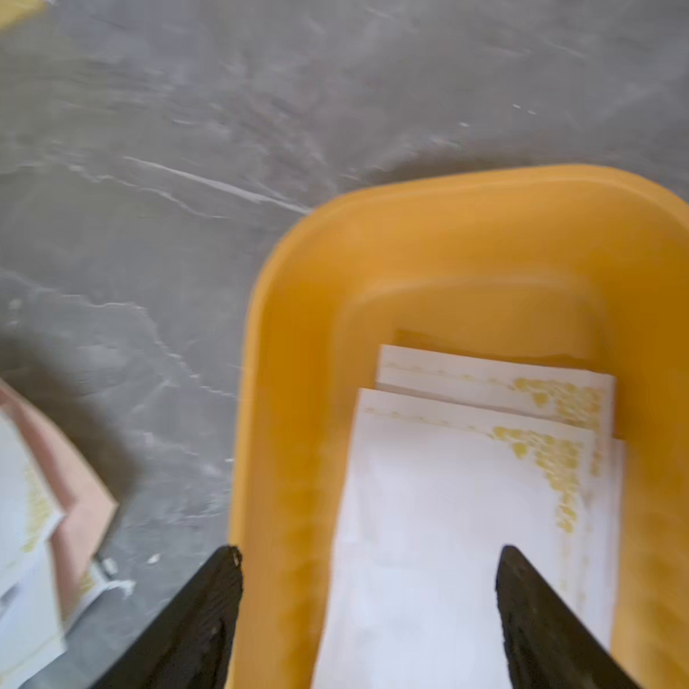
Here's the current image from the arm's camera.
Query: Which way should I jog the tool to line it up with the white stationery paper sheet at 463,482, left or right?
Result: Right.
Query: What's the camera's distance to the white stationery paper sheet at 463,482? No need to be exact.
Result: Depth: 18 cm.
